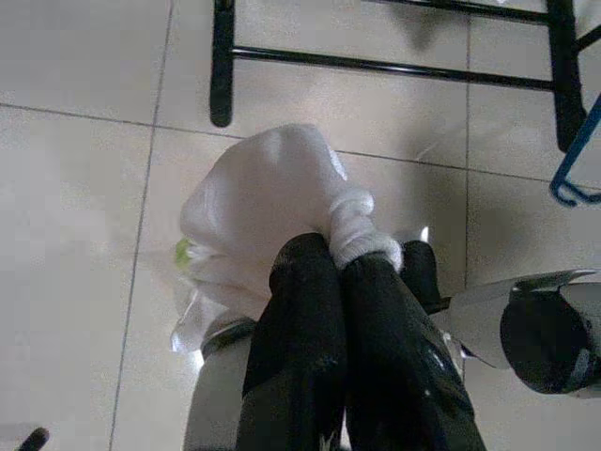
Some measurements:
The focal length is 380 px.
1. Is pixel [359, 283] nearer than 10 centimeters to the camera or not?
Yep
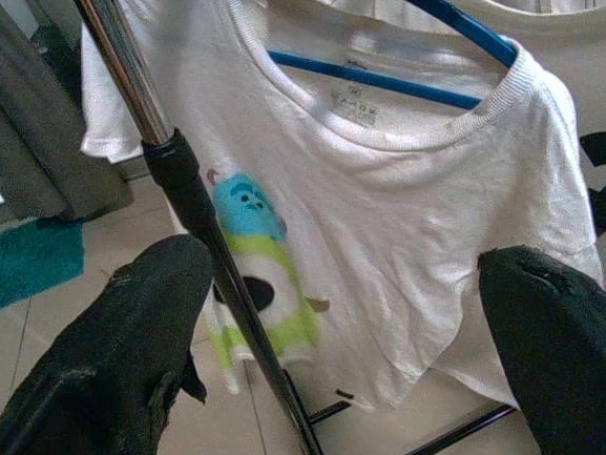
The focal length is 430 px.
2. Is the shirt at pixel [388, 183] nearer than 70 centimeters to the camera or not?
Yep
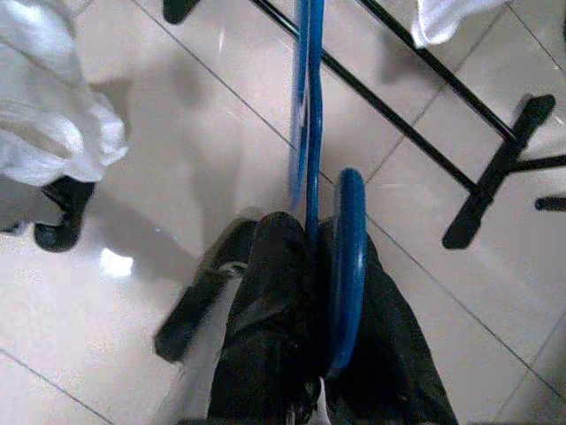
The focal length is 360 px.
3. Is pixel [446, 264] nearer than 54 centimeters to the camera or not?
Nope
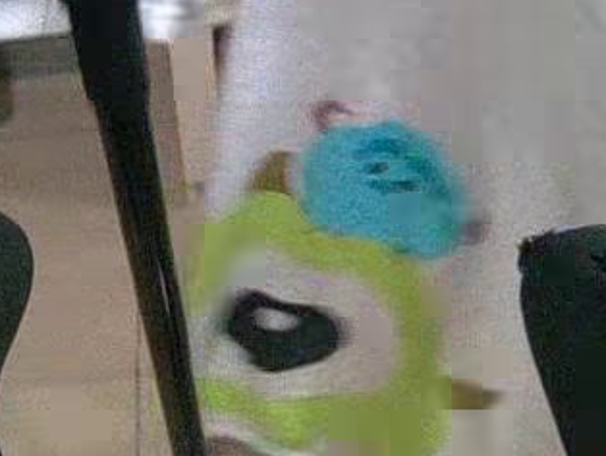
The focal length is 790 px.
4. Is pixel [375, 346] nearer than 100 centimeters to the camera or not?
Yep
